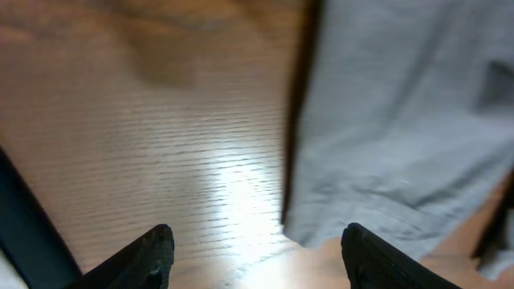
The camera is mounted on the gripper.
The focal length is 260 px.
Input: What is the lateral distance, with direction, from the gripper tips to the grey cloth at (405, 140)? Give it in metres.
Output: Something like 0.121 metres to the right.
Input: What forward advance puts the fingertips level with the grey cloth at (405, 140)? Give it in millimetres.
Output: Around 122 millimetres forward.
